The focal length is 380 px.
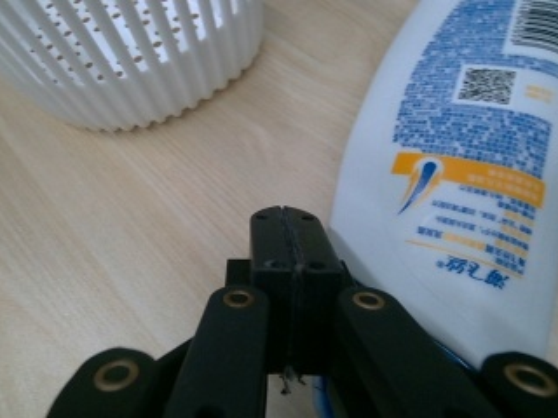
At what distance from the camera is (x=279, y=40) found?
17.4 cm

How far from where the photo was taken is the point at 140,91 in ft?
0.44

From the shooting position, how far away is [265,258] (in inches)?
3.12

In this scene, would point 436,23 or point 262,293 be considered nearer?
point 262,293

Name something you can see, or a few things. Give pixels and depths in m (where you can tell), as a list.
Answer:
- bottle (476, 148)
- basket (128, 53): 0.119 m

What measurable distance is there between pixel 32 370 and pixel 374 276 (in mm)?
114

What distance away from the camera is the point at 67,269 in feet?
0.43

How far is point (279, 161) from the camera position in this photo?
5.75 inches

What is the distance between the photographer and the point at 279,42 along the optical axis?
0.570 ft

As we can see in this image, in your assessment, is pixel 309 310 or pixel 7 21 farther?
pixel 7 21

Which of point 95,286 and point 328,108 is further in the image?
point 328,108

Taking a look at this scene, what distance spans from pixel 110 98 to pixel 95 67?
0.01m

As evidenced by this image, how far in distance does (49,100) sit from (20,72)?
14 mm

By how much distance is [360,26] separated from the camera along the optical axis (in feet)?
0.57

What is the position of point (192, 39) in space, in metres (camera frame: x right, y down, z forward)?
(-0.030, -0.058, 0.127)

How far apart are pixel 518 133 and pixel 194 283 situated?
0.11 m

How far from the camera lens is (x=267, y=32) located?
177 mm

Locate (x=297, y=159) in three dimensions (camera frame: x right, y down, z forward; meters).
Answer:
(0.007, -0.019, 0.146)
